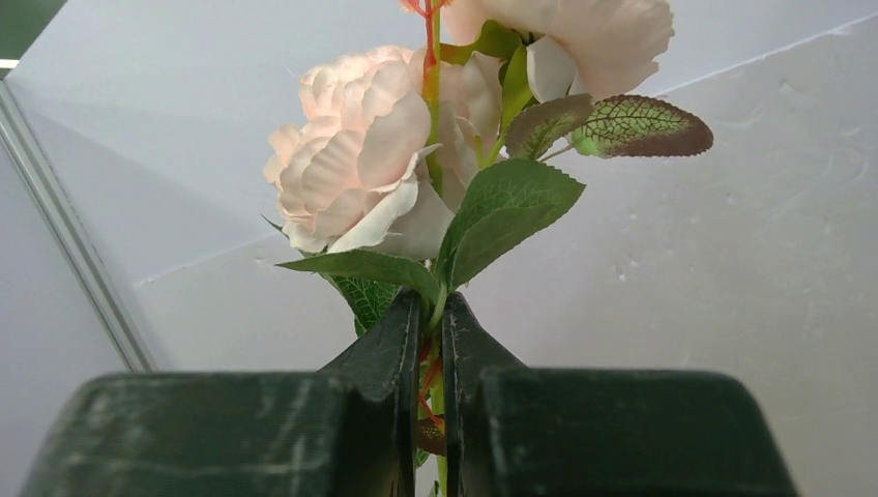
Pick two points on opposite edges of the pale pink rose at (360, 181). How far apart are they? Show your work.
Real span: about 5.6 cm
Edge pixels: (331, 252), (413, 55)
Apparent span = sqrt((413 - 331)^2 + (252 - 55)^2) = 213 px
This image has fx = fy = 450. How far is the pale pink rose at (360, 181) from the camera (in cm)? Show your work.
Depth = focal length * real span / apparent span = 450 * 5.6 / 213 = 11.8 cm
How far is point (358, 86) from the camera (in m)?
0.112
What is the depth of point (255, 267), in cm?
54.8
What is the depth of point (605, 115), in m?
0.129
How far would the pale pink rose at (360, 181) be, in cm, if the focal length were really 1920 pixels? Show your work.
Depth = focal length * real span / apparent span = 1920 * 5.6 / 213 = 50.5 cm
